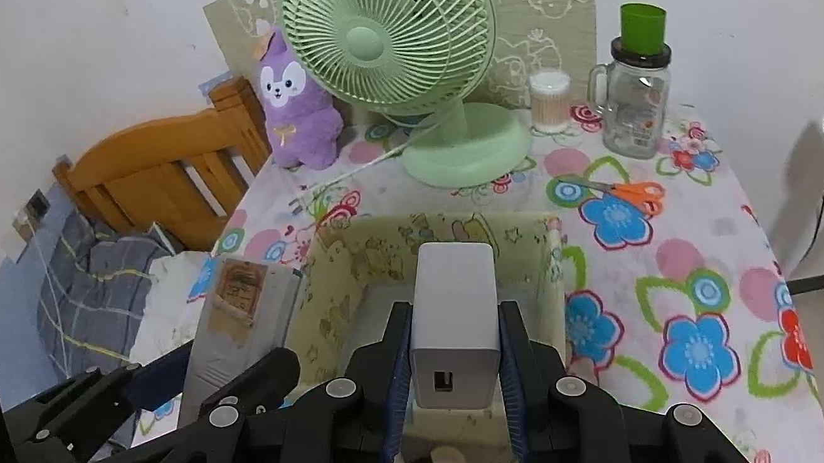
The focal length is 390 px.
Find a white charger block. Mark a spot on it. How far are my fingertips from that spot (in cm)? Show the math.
Where the fingertips would meet: pixel (457, 323), depth ≈ 12.9 cm
White charger block: pixel (454, 321), depth ≈ 11.2 cm
Ahead = object depth - fingertip depth = 11.2 - 12.9 = -1.7 cm
Right of the fingertips ≈ -0.1 cm
Down from the fingertips ≈ -0.6 cm
Distance = sqrt(ahead^2 + right^2 + down^2) = sqrt((-1.7)^2 + (-0.1)^2 + (-0.6)^2) = 1.8 cm
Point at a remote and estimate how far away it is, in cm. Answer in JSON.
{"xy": [238, 321], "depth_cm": 14.1}
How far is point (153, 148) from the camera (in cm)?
65.2
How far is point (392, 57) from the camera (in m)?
0.314
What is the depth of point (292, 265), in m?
0.432
